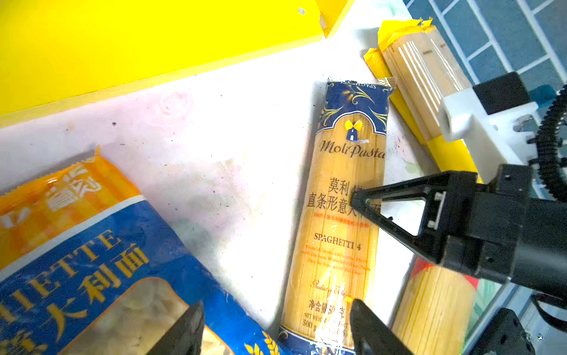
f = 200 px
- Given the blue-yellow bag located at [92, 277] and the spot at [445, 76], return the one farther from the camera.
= spot at [445, 76]
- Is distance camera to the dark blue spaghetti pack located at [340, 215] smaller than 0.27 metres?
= Yes.
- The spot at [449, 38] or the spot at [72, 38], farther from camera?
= spot at [449, 38]
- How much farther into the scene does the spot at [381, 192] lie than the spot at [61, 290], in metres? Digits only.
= 0.068
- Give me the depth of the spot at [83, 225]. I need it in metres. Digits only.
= 0.124
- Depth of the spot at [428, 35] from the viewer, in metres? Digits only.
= 0.304
